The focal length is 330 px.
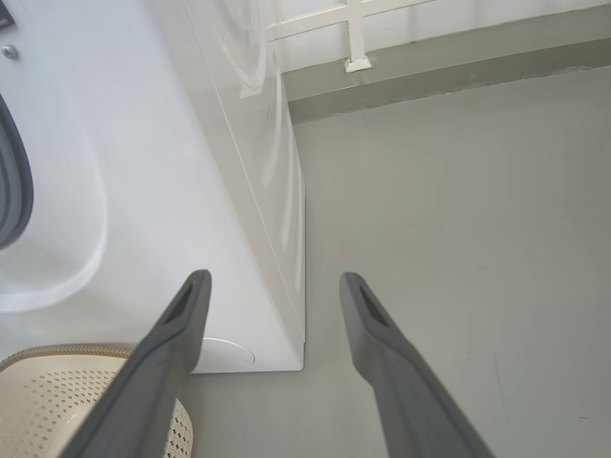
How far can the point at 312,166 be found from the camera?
796 mm

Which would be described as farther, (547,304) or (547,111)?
(547,111)

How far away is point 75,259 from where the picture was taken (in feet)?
0.93

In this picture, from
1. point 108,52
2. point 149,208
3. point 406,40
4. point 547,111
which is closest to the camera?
point 108,52

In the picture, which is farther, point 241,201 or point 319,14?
point 319,14

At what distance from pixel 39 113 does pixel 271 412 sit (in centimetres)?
40.1

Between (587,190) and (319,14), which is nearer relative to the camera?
(587,190)

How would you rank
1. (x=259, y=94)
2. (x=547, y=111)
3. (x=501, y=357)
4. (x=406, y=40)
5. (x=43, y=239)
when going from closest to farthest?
(x=43, y=239) → (x=259, y=94) → (x=501, y=357) → (x=547, y=111) → (x=406, y=40)

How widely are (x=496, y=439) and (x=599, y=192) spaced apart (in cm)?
44.8

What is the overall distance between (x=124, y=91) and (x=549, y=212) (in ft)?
2.06

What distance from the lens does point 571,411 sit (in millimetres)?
362

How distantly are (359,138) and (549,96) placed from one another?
17.49 inches

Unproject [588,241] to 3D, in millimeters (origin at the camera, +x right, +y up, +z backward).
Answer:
(404, -18, -507)

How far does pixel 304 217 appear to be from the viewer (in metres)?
0.62

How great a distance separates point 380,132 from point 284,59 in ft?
1.29

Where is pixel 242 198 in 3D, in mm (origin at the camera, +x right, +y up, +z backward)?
(-48, 23, -248)

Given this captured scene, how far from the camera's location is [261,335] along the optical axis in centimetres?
35.4

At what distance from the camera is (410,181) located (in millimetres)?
688

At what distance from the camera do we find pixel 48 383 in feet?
1.34

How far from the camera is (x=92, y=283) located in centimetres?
28.9

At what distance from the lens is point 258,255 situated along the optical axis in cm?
27.4

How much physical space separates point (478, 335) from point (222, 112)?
1.348 ft

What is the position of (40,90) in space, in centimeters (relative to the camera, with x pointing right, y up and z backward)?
(-16.1, 8.5, -17.8)
